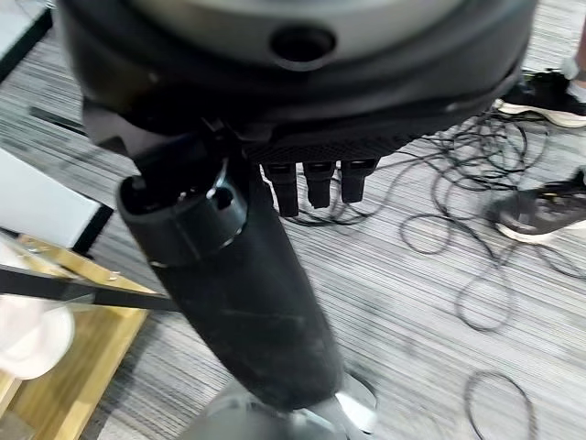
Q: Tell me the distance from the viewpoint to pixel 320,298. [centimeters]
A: 61.9 centimeters
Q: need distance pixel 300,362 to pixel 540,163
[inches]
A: 32.6 inches
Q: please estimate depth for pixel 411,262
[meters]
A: 0.623 meters
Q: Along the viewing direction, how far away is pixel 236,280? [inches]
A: 2.8 inches
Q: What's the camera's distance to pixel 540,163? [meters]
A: 0.653 meters
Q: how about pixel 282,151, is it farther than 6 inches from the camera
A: No
